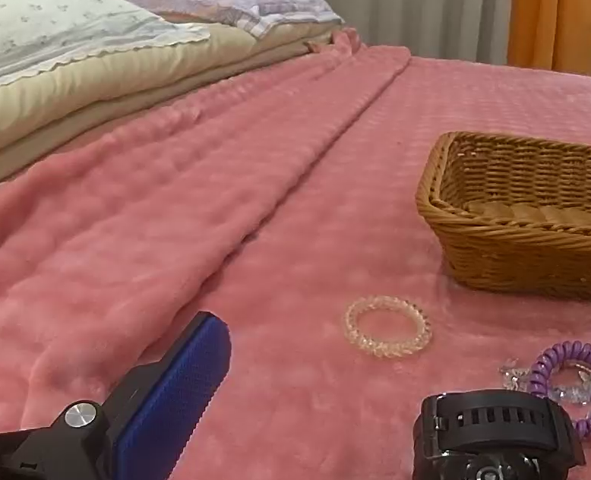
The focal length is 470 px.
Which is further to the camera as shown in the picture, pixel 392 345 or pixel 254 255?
pixel 254 255

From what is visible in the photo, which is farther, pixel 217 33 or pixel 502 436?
pixel 217 33

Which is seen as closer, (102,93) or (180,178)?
(180,178)

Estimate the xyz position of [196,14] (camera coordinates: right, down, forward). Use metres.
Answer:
(-0.209, -0.414, 0.805)

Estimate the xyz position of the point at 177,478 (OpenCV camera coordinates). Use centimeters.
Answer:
(-5.5, 9.9, 17.5)

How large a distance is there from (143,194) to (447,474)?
1.137ft

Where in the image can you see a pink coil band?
[387,328]

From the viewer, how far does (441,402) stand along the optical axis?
14.9cm

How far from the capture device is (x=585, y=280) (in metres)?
0.244

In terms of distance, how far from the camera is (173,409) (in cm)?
9.1

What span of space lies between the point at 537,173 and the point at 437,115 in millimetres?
348

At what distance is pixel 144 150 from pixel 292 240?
0.705 ft

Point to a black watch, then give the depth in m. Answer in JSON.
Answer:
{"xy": [486, 457], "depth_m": 0.134}

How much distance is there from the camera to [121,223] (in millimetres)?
359

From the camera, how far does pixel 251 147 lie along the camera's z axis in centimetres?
51.1

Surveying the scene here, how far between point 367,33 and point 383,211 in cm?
176.9

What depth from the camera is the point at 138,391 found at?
8.5 centimetres

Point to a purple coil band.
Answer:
(573, 385)

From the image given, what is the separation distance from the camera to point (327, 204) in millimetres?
407

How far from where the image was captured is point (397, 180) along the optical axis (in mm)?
450
